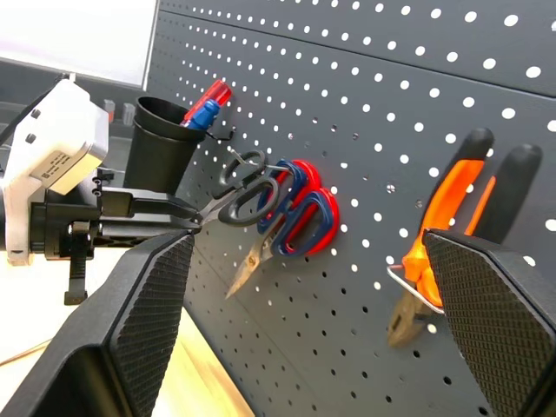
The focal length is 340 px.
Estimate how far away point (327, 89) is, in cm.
29.7
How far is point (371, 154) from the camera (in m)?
0.266
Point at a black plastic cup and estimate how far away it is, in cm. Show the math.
Location: (162, 145)
Endpoints: (132, 141), (193, 151)
Span in pixels = sqrt((193 - 132)^2 + (151 - 141)^2) = 62 px
True span: about 7.4 cm
Depth = focal length * true span / span in pixels = 340 * 7.4 / 62 = 40.6 cm
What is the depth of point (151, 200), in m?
0.258
